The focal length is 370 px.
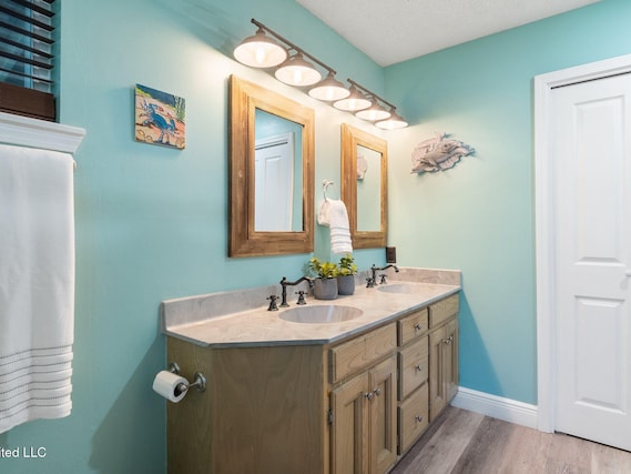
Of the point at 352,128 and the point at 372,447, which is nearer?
the point at 372,447

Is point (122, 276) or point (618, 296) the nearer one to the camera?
point (122, 276)

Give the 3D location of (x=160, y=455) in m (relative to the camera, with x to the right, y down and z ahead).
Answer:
(-0.60, 0.84, 1.41)

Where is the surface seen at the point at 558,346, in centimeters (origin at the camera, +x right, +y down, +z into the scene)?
(140, 64, 220)

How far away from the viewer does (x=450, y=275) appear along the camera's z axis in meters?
2.52

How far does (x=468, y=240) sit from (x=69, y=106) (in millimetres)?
2252

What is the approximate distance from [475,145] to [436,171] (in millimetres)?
283

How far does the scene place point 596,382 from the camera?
2.10 meters

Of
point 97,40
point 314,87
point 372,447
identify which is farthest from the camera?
point 314,87

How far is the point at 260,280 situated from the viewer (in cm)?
179

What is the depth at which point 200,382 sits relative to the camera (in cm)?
127

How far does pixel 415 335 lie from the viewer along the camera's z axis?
189 cm

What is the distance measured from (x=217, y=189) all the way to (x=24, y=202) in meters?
0.72

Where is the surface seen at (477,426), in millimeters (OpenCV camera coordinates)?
(961, 1128, 2247)

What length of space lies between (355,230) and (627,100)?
1.59 metres

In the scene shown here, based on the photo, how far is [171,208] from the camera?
1.43 m

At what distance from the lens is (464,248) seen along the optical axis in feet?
8.14

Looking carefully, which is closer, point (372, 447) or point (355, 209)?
point (372, 447)

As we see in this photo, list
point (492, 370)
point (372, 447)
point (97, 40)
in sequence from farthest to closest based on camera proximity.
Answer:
point (492, 370)
point (372, 447)
point (97, 40)

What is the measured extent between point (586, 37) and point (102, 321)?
275 centimetres

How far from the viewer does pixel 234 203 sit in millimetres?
1625

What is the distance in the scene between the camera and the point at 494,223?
2373 millimetres

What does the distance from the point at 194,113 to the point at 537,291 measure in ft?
6.88
